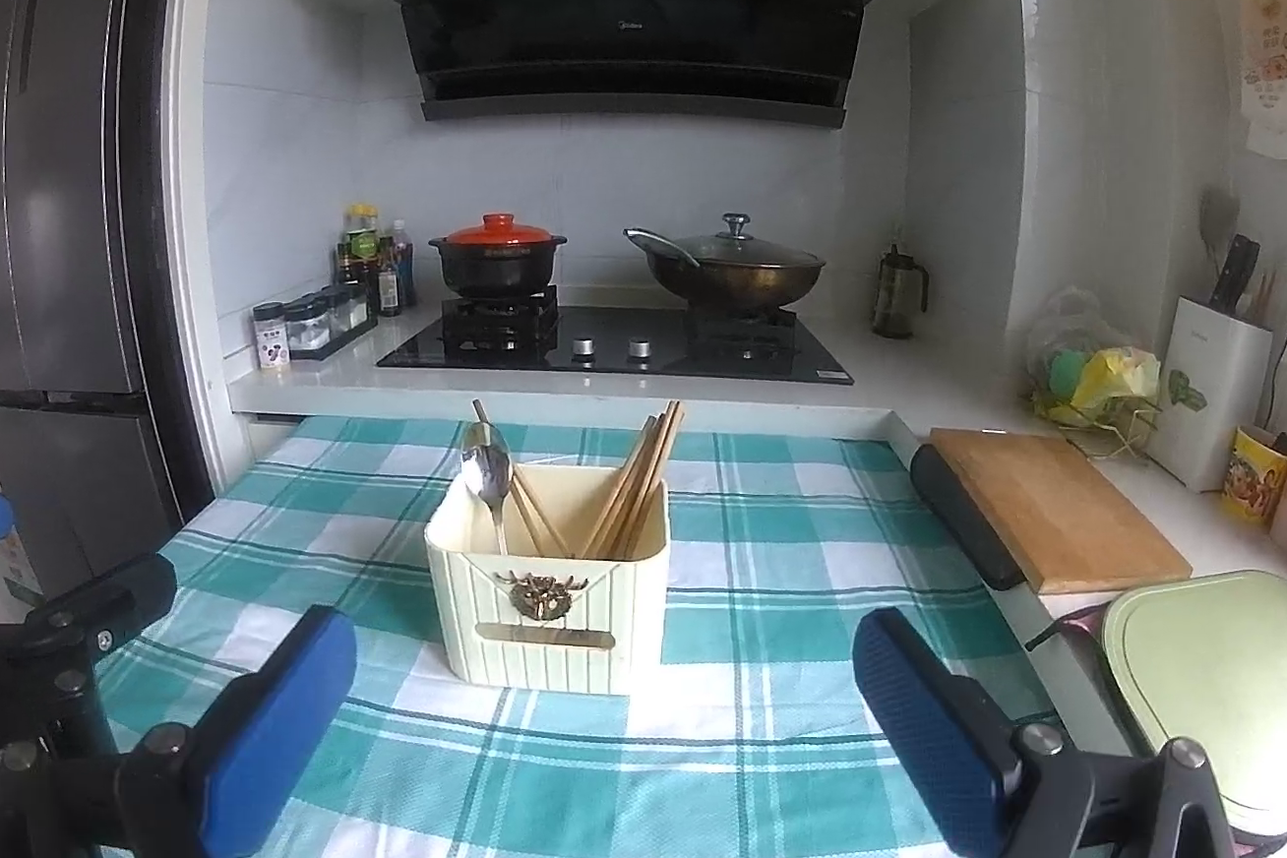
proximity winner the wooden cutting board vs the red-lidded pot - the wooden cutting board
width of the red-lidded pot - 0.205 m
